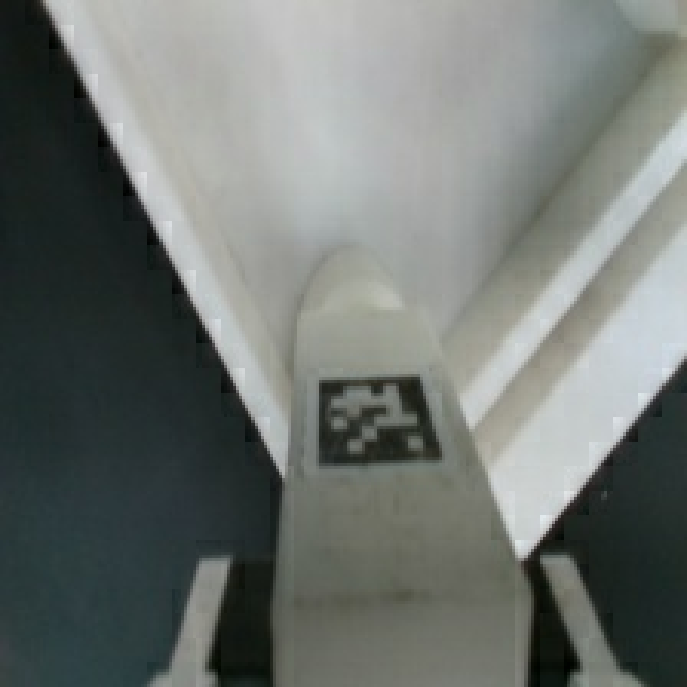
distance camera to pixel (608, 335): 5.2 inches.
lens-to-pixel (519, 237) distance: 6.0 inches.
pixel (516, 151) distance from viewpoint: 5.8 inches.
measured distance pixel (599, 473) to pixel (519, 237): 2.3 inches.
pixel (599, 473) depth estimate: 6.7 inches.
